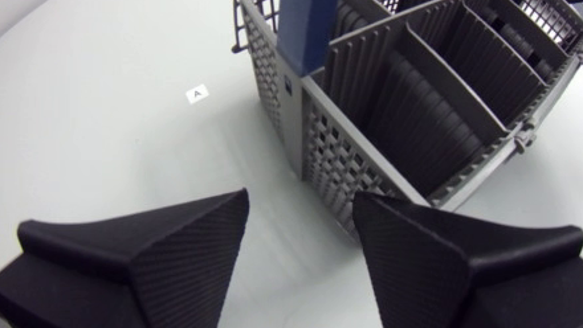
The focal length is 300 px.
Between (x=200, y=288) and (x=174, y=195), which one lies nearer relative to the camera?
(x=200, y=288)

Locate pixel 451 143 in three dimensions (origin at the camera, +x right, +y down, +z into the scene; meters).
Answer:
(0.084, -0.009, 0.143)

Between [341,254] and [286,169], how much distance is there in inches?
2.79

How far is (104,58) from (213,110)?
0.157 m

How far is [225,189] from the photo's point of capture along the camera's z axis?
0.210 meters

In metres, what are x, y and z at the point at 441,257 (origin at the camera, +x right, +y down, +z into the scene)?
(0.029, 0.019, 0.052)

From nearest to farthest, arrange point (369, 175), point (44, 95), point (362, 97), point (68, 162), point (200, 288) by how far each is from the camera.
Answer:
1. point (200, 288)
2. point (369, 175)
3. point (362, 97)
4. point (68, 162)
5. point (44, 95)

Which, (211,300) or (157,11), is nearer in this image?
(211,300)

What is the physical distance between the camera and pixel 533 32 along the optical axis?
0.132 metres

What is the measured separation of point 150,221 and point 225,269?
0.125 ft

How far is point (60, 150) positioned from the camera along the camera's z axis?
0.223 meters

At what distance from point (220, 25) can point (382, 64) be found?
0.624 feet

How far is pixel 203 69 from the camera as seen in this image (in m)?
0.253

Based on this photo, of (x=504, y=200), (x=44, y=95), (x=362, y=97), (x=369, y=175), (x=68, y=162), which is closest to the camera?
(x=369, y=175)

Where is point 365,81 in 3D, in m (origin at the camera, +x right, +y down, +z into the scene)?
(0.041, -0.046, 0.160)

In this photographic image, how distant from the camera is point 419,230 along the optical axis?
62 mm

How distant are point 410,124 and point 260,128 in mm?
113

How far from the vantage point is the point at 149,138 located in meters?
0.227

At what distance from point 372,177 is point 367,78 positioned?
7.2cm

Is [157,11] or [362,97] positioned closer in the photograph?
[362,97]

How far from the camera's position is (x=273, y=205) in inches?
8.10

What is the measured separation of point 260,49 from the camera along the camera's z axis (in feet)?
0.498

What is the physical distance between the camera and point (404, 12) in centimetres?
13.1
